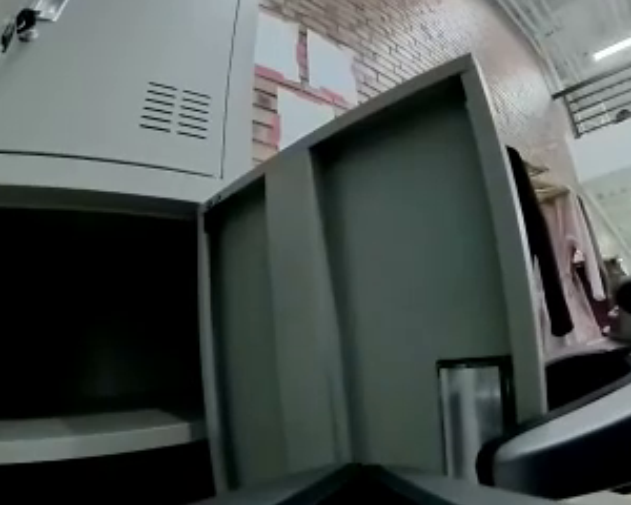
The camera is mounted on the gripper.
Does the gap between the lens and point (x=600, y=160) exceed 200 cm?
yes
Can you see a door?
yes
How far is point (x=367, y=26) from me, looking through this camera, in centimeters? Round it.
Point (x=367, y=26) appears at a camera distance of 133 cm.
